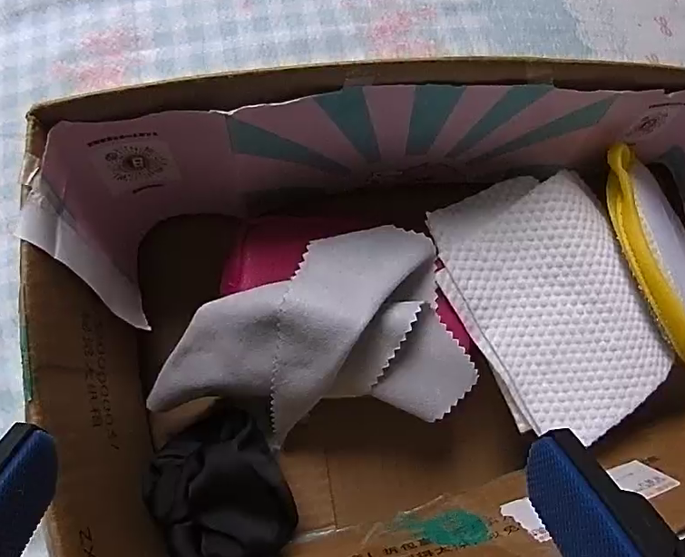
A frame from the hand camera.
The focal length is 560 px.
Looking at this photo, what's the depth of the spot at pixel (140, 418)? 0.214 m, roughly.
Depth check: which is nearer the camera, the spot at pixel (506, 141) or the spot at pixel (196, 134)? The spot at pixel (196, 134), by the look of it.
From where the camera stands, is the spot at pixel (175, 218) or the spot at pixel (505, 89) closer? The spot at pixel (505, 89).
How far would I have to move to get from the spot at pixel (196, 134) to the spot at pixel (506, 141) in a straight line? Estimated: 0.126 m.
What distance is the spot at pixel (392, 10) from the camera at? 0.291 m.
how far away is the spot at pixel (13, 227) from the camera in this shot It's about 0.247 m away.
What is the direct line distance between the spot at pixel (505, 89) and the spot at pixel (140, 418)? I get 0.192 m.
How far apart are the spot at pixel (175, 218) and the spot at pixel (13, 227) in real space, point to point? Roughly 0.091 m.
